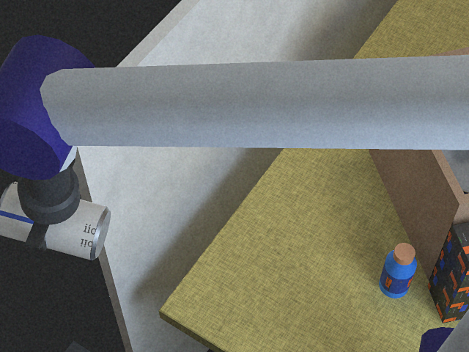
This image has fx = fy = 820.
Range to the bottle at <398, 270>? Tell me briefly.
=> The bottle at <398, 270> sits 1.20 m from the camera.
Depth reading at point <448, 69>? Tell me briefly.
=> Measured from the camera, point <448, 69> is 0.59 m away.
depth of point <410, 219>
Tell me briefly.
=> The image puts point <410, 219> at a depth of 1.30 m.
How far does point <467, 319> lie from the point of view of this shot? Tell me briefly.
=> Point <467, 319> has a depth from the camera of 0.87 m.
